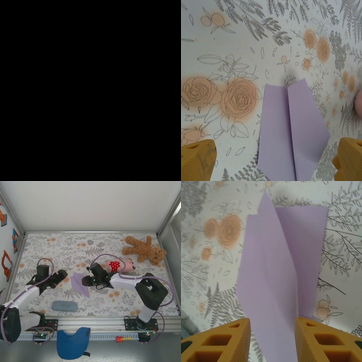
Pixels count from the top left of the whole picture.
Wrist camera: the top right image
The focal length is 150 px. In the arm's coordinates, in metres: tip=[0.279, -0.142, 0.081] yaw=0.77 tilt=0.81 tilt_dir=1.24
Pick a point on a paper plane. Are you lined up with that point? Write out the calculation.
Paper plane: pixel (290, 128)
Going straight down, the gripper lands at: (226, 120)
Offset right in the image ≈ 0.095 m
Offset up in the image ≈ -0.034 m
Image right, in the arm's axes = (cos(yaw), sin(yaw)) = (cos(0.77), sin(0.77)) = (0.718, 0.696)
Image up, in the arm's axes = (-sin(yaw), cos(yaw)) = (-0.696, 0.718)
Move = offset right · image right + offset up · image up = 0.095 · (0.718, 0.696) + (-0.034) · (-0.696, 0.718) = (0.092, 0.042) m
Target = tip + move = (0.279, -0.142) + (0.092, 0.042) = (0.371, -0.100) m
Length of the move = √(0.092² + 0.042²) = 0.101 m
Lined up (within 0.02 m)? 0.101 ≥ 0.02, so no
